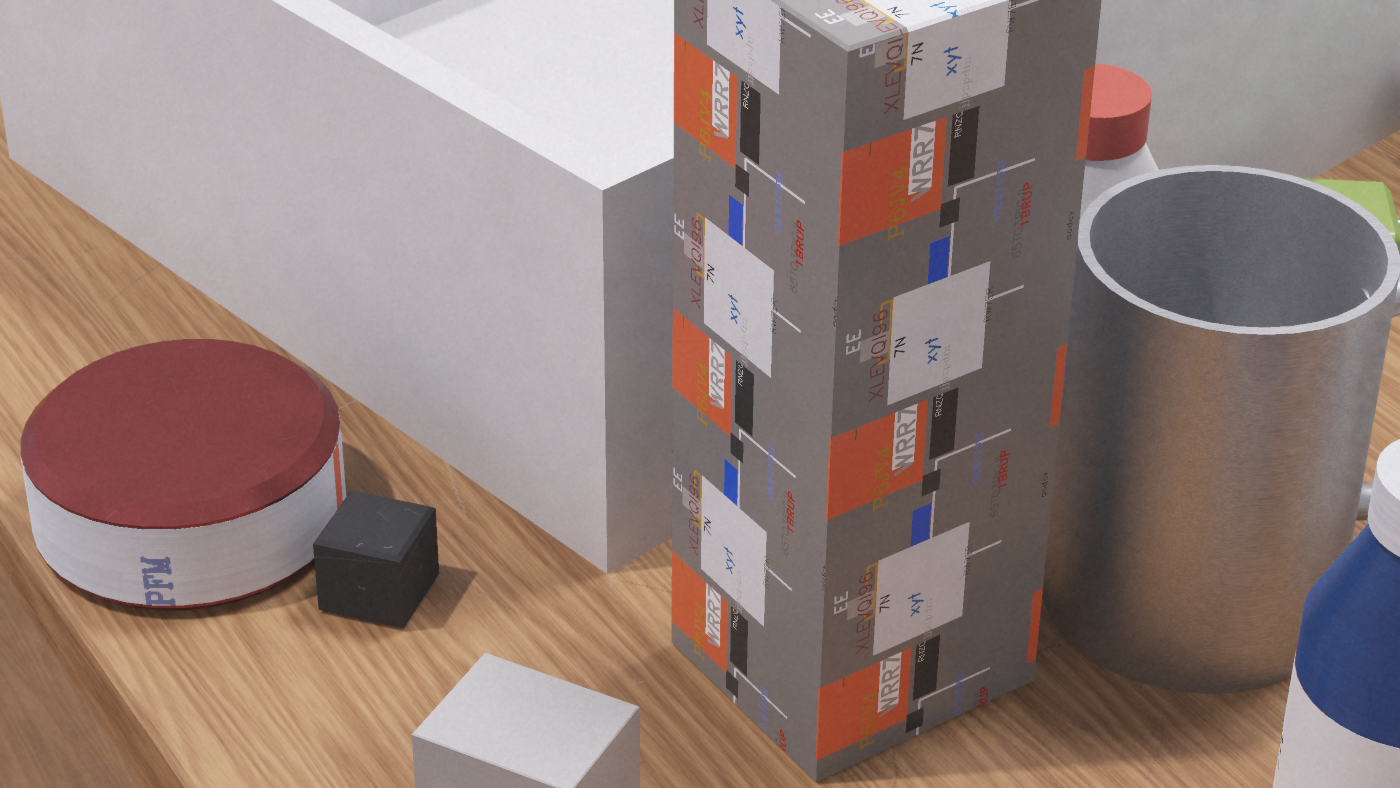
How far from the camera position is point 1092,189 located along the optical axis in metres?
0.75

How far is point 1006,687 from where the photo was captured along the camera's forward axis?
723 mm

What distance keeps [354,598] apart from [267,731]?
0.05m

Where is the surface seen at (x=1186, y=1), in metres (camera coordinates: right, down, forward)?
(0.144, -0.116, 0.840)

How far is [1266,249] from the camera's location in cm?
73.3

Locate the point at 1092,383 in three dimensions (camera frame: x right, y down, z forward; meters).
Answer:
(0.096, -0.003, 0.697)

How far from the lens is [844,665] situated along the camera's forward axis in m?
0.68

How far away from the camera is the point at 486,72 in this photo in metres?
0.99

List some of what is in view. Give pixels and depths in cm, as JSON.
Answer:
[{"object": "block", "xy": [376, 559], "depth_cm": 73.2}]

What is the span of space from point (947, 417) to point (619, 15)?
1.323ft

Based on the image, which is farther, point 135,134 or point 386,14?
point 386,14

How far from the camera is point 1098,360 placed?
2.268ft

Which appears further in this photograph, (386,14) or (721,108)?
(386,14)

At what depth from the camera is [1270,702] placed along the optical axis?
723 millimetres

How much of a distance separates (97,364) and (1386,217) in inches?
15.37

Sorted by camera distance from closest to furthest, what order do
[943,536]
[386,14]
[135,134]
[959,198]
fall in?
[959,198] < [943,536] < [135,134] < [386,14]

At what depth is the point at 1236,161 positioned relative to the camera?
2.952 feet

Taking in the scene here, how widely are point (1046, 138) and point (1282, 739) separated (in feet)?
0.47
